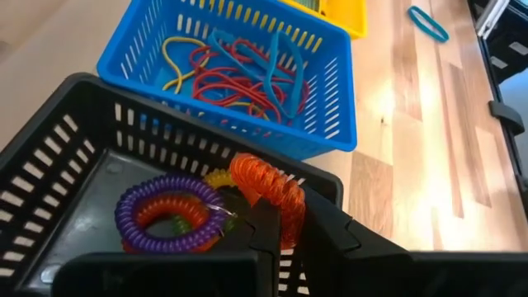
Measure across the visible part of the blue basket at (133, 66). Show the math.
Physical span ~ 15.1 cm
Opposite edges: (125, 14), (354, 107)
Span in the image = sqrt((354 - 125)**2 + (107 - 14)**2) = 247 px
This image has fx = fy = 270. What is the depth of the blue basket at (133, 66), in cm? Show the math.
Distance from the camera = focal length * physical span / span in the image = 270 * 15.1 / 247 = 16.5 cm
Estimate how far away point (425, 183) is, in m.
0.262
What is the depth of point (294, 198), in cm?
8.9
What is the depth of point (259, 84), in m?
0.217
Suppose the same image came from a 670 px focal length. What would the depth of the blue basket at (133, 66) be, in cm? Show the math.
Distance from the camera = focal length * physical span / span in the image = 670 * 15.1 / 247 = 41.0 cm
